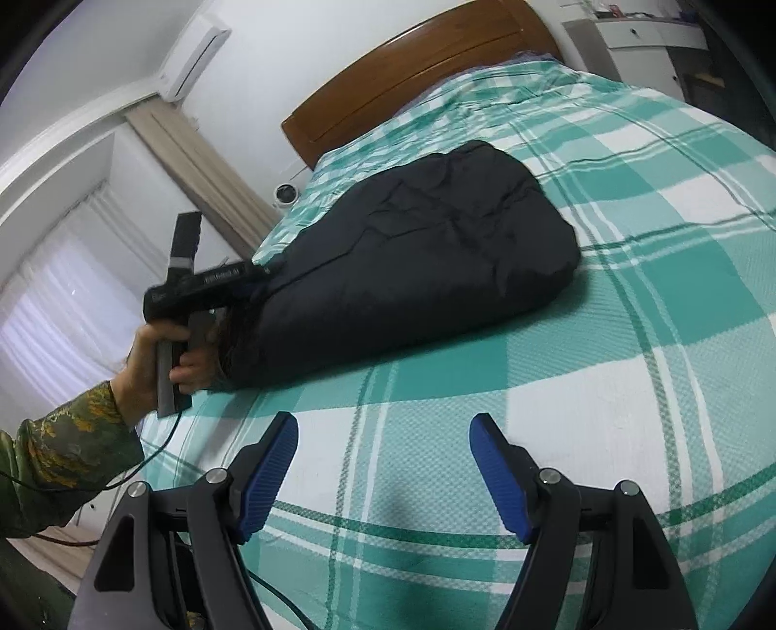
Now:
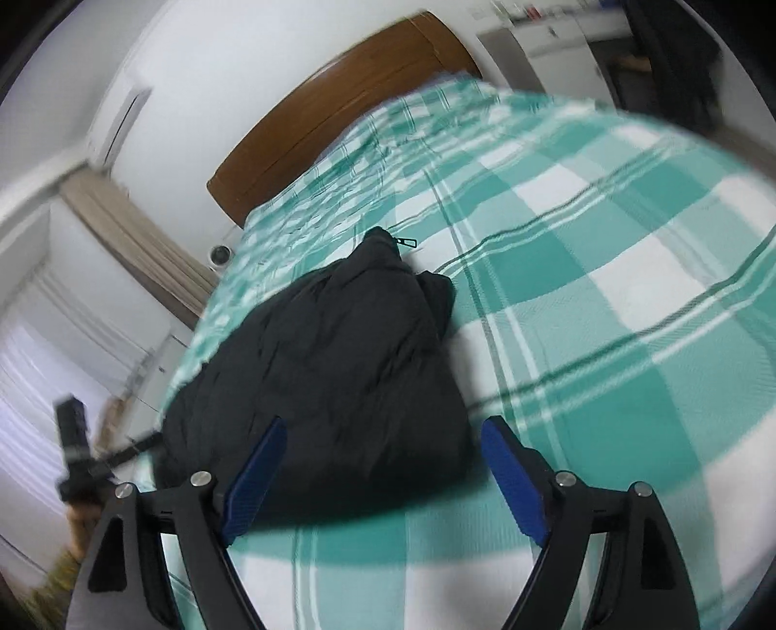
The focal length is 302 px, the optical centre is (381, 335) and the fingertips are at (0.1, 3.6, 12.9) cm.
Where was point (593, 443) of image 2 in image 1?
[675, 280]
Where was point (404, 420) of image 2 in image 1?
[521, 237]
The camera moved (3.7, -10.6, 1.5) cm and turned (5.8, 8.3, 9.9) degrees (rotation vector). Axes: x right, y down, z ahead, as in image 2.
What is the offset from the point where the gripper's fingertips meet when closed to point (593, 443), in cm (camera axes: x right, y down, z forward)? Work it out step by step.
In image 1: (675, 280)
Lens distortion: too large to triangulate
Estimated depth ≈ 12.4 cm
Right of the camera ≈ 11.3 cm
Down from the camera ≈ 5.8 cm
Offset = (right, down, depth) - fingertips = (11.3, 5.8, 12.4) - (0.1, 3.6, 12.9) = (11.2, 2.2, -0.5) cm
Between the fingers? no
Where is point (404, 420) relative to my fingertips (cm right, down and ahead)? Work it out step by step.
In image 1: (521, 237)
Lens distortion: too large to triangulate
Estimated depth ≈ 16.3 cm
Right of the camera = (x - centre x) * depth / focal length = (404 - 381) * 16.3 / 302 = 1.2 cm
Down from the camera = (y - centre y) * depth / focal length = (420 - 335) * 16.3 / 302 = 4.6 cm
Offset = (right, down, depth) - fingertips = (1.2, 4.6, 16.3) - (0.1, 3.6, 12.9) = (1.1, 1.0, 3.4) cm
Between the fingers? no
